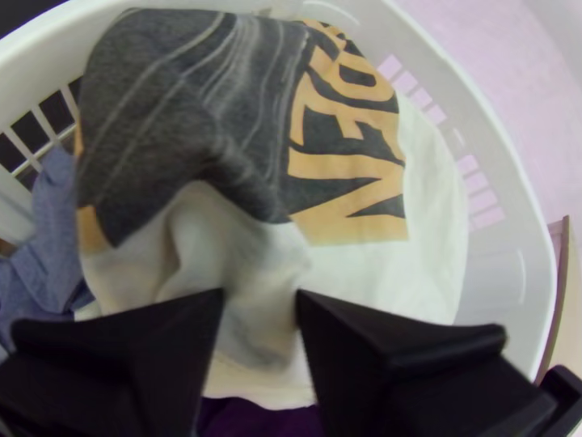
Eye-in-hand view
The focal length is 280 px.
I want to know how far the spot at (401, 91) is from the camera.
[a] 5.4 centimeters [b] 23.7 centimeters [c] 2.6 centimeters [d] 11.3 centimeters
[b] 23.7 centimeters
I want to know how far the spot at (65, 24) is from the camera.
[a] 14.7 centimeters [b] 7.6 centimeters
[b] 7.6 centimeters
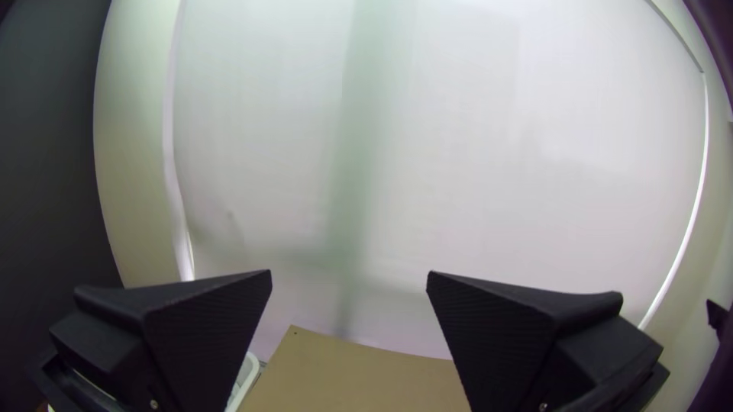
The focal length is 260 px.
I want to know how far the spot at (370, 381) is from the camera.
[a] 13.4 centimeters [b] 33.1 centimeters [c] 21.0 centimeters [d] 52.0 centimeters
[d] 52.0 centimeters
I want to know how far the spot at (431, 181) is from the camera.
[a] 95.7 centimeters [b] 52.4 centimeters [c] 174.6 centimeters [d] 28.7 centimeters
[b] 52.4 centimeters
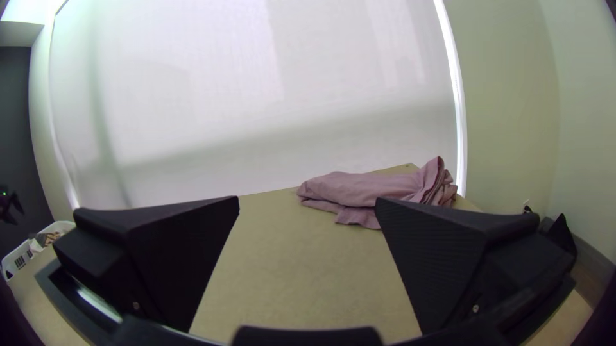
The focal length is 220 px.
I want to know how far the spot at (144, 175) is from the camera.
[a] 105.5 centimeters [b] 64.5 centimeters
[b] 64.5 centimeters
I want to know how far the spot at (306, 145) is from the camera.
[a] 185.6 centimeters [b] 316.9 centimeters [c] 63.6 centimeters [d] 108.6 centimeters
[c] 63.6 centimeters
